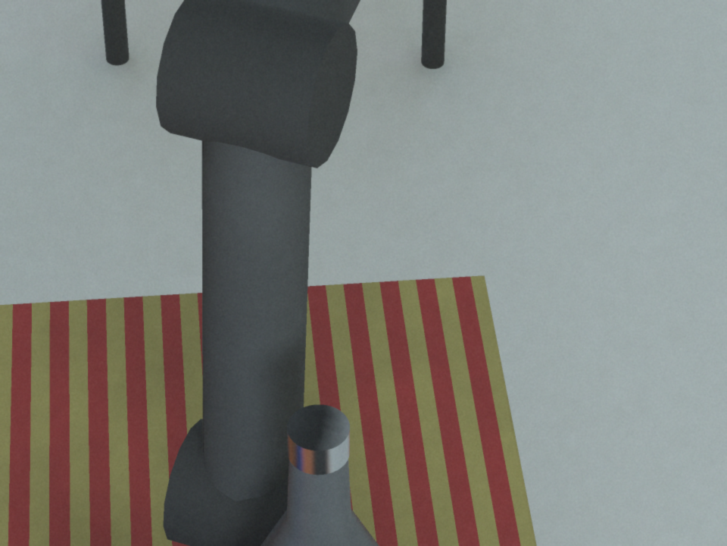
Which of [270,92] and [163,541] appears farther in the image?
[163,541]

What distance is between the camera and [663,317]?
247.5cm

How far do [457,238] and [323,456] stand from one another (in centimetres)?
148.1

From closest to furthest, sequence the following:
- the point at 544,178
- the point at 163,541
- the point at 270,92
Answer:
the point at 270,92
the point at 163,541
the point at 544,178

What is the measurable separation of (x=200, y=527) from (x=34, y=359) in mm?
349

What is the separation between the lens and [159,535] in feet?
4.72

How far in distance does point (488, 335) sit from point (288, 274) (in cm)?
44.9

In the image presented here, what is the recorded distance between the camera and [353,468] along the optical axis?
148.2cm

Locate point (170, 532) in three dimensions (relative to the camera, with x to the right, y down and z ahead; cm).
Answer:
(-10.5, 14.0, 124.9)

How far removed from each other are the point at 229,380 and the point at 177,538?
12.0 cm

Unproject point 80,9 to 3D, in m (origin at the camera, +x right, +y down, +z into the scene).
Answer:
(-0.350, -0.325, 2.859)

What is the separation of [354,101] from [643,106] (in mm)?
342

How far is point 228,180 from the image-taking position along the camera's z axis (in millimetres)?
1100

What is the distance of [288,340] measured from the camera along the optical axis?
45.92 inches

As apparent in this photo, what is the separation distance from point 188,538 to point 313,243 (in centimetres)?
132.0

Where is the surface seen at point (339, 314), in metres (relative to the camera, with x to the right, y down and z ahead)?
(-0.016, 0.028, 1.583)

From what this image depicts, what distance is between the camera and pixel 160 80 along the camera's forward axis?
1069 mm

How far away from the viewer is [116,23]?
2.74 meters

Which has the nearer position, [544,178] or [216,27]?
[216,27]

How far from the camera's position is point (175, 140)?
2679 mm

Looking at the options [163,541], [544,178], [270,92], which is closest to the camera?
[270,92]

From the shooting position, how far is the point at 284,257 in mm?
1129
